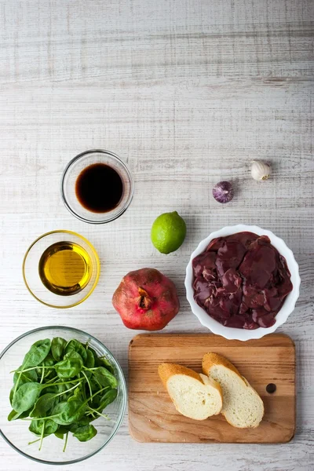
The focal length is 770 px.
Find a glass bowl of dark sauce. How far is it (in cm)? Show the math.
Location: (96, 187)
Edges: (90, 150), (103, 223)
Size in pixels = √((103 − 90)² + (223 − 150)²) = 74 px
Actual size ≈ 10.1 cm
Depth = focal length × actual size / size in pixels = 770 × 10.1 / 74 = 105.1 cm
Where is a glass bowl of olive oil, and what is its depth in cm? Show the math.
Location: (61, 268)
Edges: (47, 304), (74, 232)
Size in pixels = √((74 − 47)² + (304 − 232)²) = 77 px
Actual size ≈ 10.5 cm
Depth = focal length × actual size / size in pixels = 770 × 10.5 / 77 = 105.0 cm
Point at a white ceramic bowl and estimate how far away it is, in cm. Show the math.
Location: (285, 306)
Edges: (211, 330), (280, 239)
Size in pixels = √((280 − 211)² + (330 − 239)²) = 114 px
Actual size ≈ 14.7 cm
Depth = focal length × actual size / size in pixels = 770 × 14.7 / 114 = 99.3 cm
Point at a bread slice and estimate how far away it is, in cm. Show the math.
Location: (234, 392)
Edges: (209, 353), (256, 426)
Size in pixels = √((256 − 209)² + (426 − 353)²) = 87 px
Actual size ≈ 11.6 cm
Depth = focal length × actual size / size in pixels = 770 × 11.6 / 87 = 102.7 cm
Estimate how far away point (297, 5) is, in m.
1.066
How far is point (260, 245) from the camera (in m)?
0.964
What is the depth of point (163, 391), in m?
1.048
